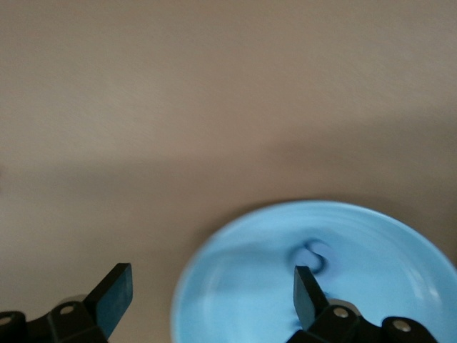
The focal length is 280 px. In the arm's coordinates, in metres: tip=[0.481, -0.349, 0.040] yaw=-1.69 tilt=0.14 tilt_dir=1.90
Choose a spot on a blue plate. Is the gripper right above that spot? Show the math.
Blue plate: pixel (370, 262)
Going straight down, the gripper lands at: (221, 256)
Error right in the picture ≈ 0.101 m
Error up in the picture ≈ -0.005 m
Picture right, in the arm's axes = (cos(yaw), sin(yaw)) = (cos(-1.69), sin(-1.69)) = (-0.119, -0.993)
Picture up, in the arm's axes = (-sin(yaw), cos(yaw)) = (0.993, -0.119)
Move = error right × picture right + error up × picture up = 0.101 × (-0.119, -0.993) + (-0.005) × (0.993, -0.119) = (-0.017, -0.100) m
Target = tip + move = (0.481, -0.349) + (-0.017, -0.100) = (0.464, -0.449) m
Length of the move = √((-0.017)² + (-0.100)²) = 0.101 m
Lined up (within 0.02 m)? 0.101 ≥ 0.02, so no
